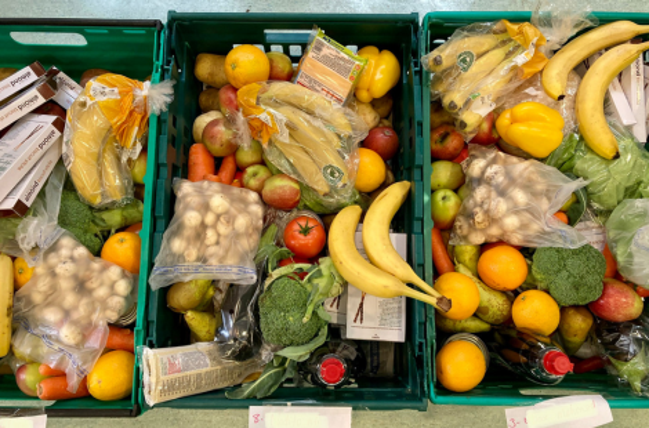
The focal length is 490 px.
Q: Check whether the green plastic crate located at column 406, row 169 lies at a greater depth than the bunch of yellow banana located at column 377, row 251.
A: Yes
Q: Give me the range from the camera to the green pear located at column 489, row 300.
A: 72.2 centimetres
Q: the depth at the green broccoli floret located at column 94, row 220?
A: 76.2 centimetres
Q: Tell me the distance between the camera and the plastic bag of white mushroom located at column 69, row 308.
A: 70.1 centimetres
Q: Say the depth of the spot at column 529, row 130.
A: 71.5 centimetres
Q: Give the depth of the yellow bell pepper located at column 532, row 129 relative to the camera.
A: 71.4 centimetres
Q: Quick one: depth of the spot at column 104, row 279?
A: 71.3 centimetres
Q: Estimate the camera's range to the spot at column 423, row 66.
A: 74.0 centimetres
